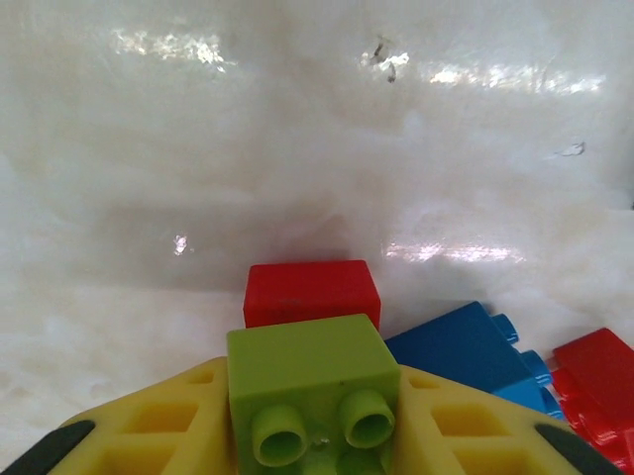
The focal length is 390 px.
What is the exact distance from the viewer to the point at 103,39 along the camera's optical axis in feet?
0.273

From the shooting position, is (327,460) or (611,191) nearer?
(327,460)

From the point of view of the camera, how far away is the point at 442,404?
70 mm

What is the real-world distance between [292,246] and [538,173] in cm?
6.9

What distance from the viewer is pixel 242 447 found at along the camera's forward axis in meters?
0.075

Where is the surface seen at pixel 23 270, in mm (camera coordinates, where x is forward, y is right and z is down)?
(107, -80, 8)

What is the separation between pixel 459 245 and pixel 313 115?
5.6cm

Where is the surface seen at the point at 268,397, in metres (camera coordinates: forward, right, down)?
(0.071, -0.008, 0.029)

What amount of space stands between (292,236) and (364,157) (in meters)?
0.028

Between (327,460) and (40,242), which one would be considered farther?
(40,242)

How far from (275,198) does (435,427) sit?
0.210 ft

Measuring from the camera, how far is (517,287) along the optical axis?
12.0 centimetres

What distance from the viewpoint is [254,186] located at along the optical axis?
0.100m

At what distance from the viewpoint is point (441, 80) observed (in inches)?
3.58

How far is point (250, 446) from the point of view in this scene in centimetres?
7.5

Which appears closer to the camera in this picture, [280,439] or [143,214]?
[280,439]

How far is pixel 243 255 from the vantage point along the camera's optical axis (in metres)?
0.109

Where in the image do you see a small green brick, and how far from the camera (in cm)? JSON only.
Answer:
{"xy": [307, 381], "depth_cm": 7.3}
